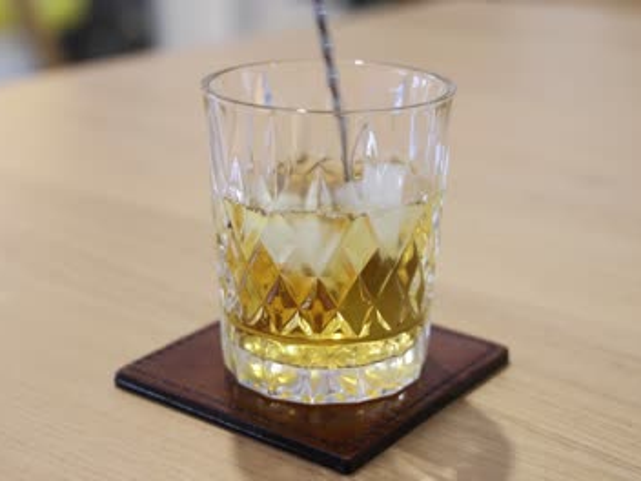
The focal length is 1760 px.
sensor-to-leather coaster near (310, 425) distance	0.570m
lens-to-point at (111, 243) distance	0.745m
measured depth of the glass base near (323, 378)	0.581m
